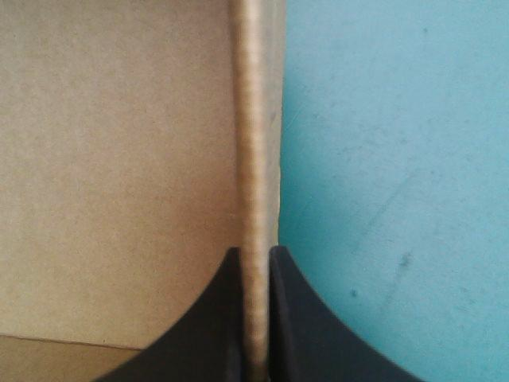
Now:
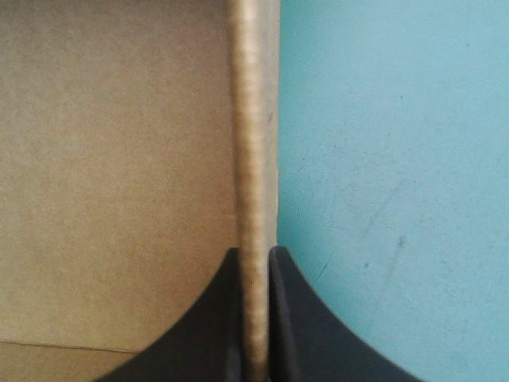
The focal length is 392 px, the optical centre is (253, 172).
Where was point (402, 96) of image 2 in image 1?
[421, 29]
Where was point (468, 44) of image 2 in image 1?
out of view
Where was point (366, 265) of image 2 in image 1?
[354, 295]
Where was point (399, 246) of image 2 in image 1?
[403, 269]
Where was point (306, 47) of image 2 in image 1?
out of view
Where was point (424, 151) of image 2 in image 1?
[450, 123]
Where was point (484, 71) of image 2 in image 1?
out of view
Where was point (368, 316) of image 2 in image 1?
hidden
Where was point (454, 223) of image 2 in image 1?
[486, 235]
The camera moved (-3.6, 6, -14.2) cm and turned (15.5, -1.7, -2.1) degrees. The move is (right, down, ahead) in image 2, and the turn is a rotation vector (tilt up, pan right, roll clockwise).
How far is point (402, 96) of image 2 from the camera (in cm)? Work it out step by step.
Same point in image 1: (421, 29)
Lens distortion: small
Without the rotation = (421, 29) rotated by (-15.5, 1.7, 2.1) degrees = (428, 146)
Disparity in y = 146 - 96 = 50 px
Pixels from centre = 146 - 172 = -26 px
Depth = (focal length × move down - pixels from centre × move ahead) / disparity = (392 × 6 - (-26) × (-14.2)) / 50 = (2352 - 369.2) / 50 = 1982.8 / 50 = 39.7 cm
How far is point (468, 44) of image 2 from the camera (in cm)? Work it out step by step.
Same point in image 1: out of view, so can't triangulate
Depth by eye ≈ 40.3 cm
